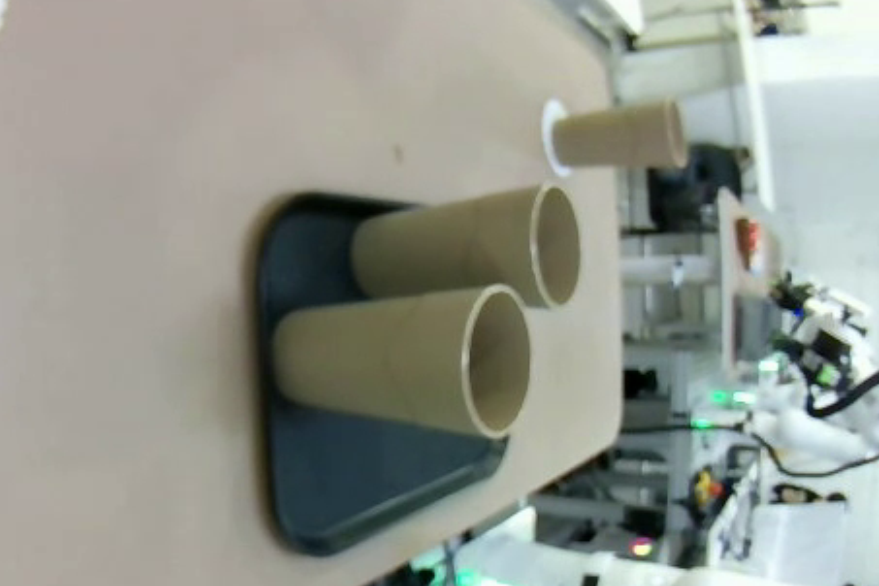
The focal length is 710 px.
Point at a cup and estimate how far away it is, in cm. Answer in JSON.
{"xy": [427, 359], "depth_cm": 37.9}
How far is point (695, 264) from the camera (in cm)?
221.9
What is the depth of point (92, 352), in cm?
37.0
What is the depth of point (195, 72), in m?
0.413
